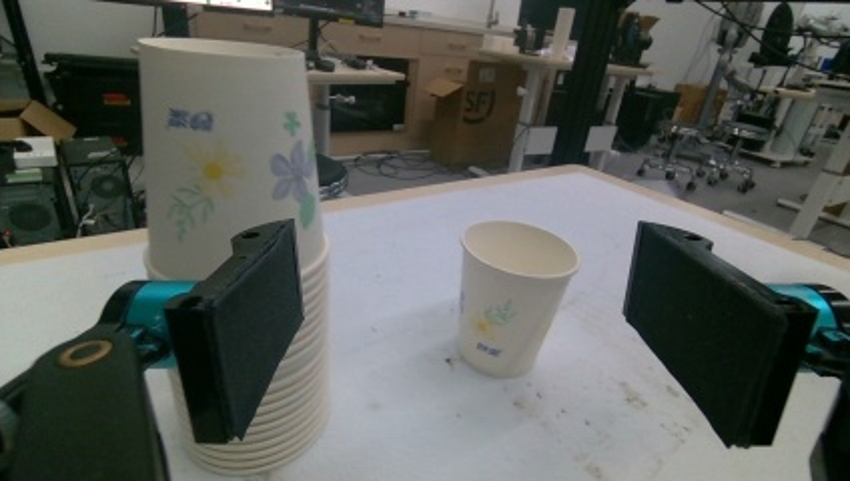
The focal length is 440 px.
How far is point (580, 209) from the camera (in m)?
0.568
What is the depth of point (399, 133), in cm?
289.4
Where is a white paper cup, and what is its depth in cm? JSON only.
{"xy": [500, 335], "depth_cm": 25.3}
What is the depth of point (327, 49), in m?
1.916
